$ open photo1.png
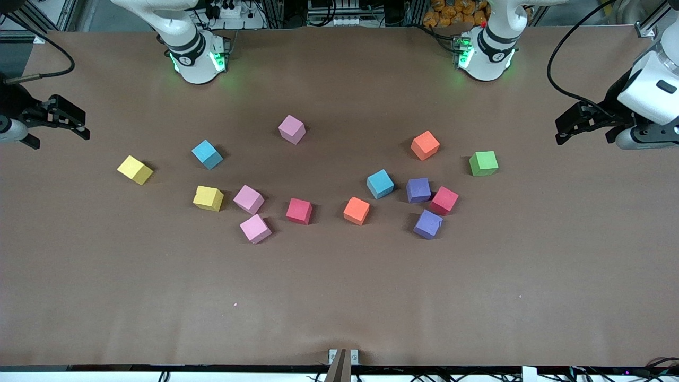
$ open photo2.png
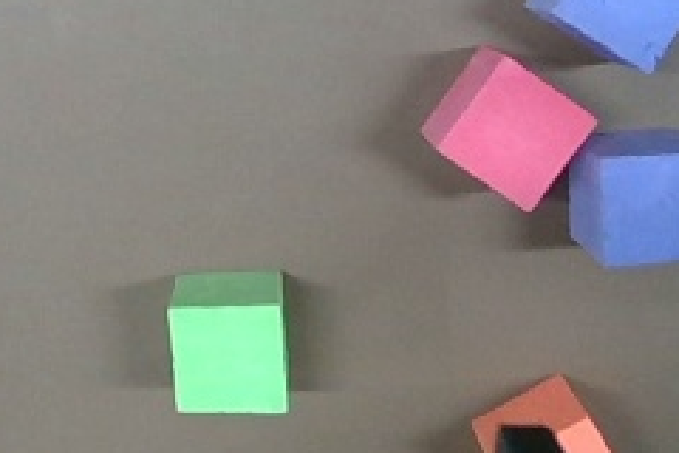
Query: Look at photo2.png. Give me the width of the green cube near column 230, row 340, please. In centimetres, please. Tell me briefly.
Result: About 6.3 cm.
